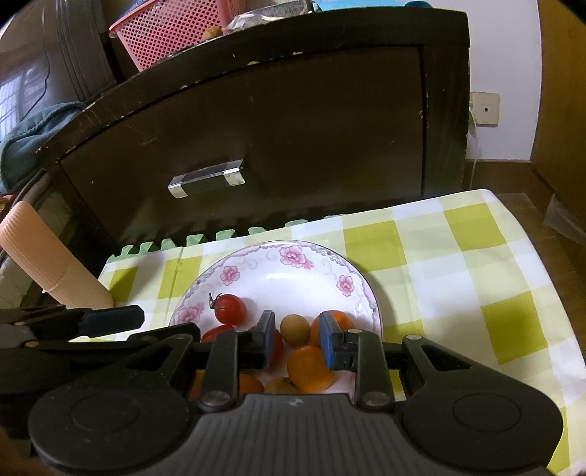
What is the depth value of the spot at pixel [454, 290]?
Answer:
about 20.8 cm
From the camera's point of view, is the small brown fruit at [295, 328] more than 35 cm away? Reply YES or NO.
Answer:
NO
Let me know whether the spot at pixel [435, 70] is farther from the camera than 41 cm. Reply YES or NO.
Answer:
NO
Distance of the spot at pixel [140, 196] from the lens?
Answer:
about 30.6 cm
